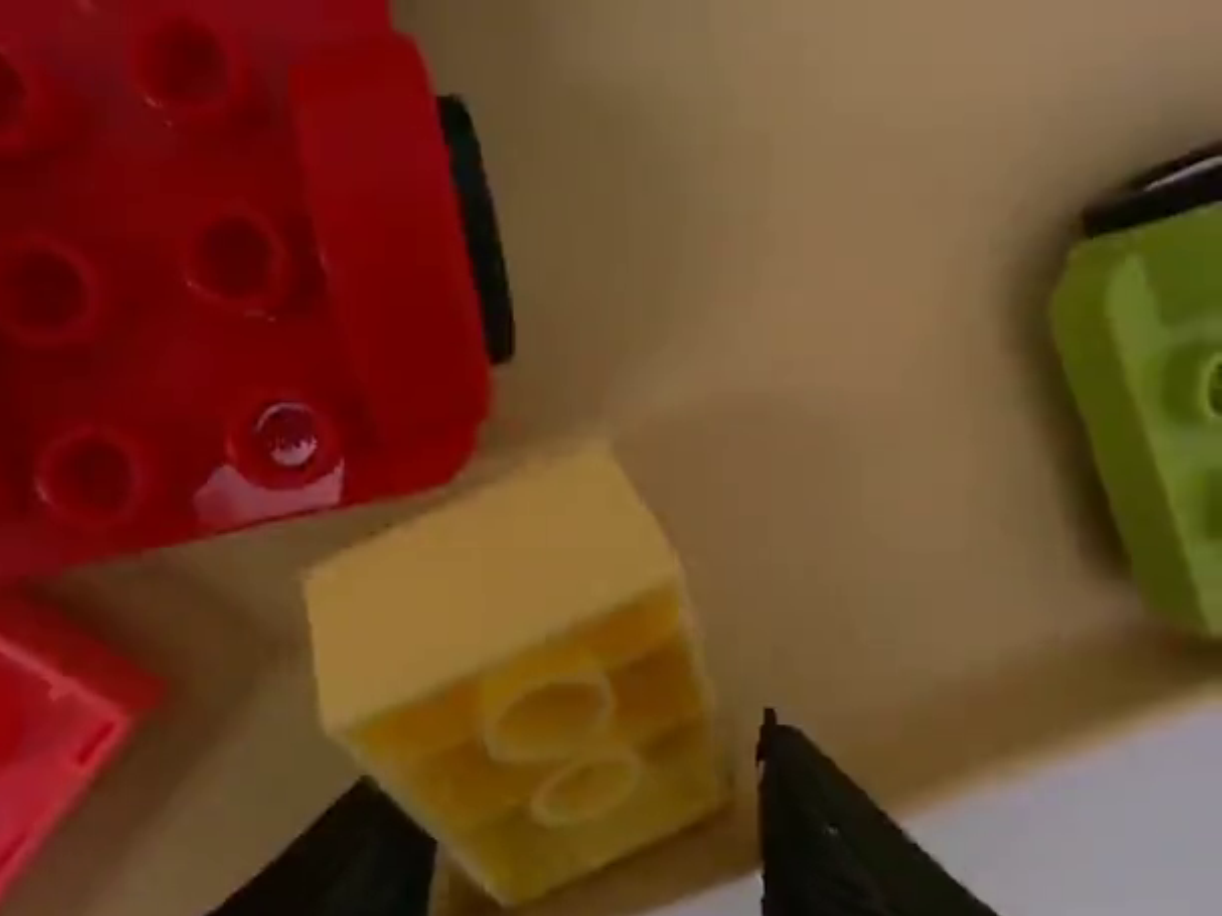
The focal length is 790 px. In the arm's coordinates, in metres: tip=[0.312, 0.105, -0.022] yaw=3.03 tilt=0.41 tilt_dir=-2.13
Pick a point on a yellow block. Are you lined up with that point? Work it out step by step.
Yellow block: pixel (500, 584)
Going straight down, the gripper lands at: (599, 776)
Error right in the image ≈ -0.012 m
Error up in the image ≈ 0.028 m
Image right, in the arm's axes = (cos(yaw), sin(yaw)) = (cos(3.03), sin(3.03)) = (-0.994, 0.111)
Image up, in the arm's axes = (-sin(yaw), cos(yaw)) = (-0.111, -0.994)
Move = error right × image right + error up × image up = -0.012 × (-0.994, 0.111) + 0.028 × (-0.111, -0.994) = (0.009, -0.029) m
Goal = tip + move = (0.312, 0.105) + (0.009, -0.029) = (0.321, 0.076) m
Distance to move = √(0.009² + (-0.029)²) = 0.030 m
Lined up (within 0.02 m)? 0.030 ≥ 0.02, so no
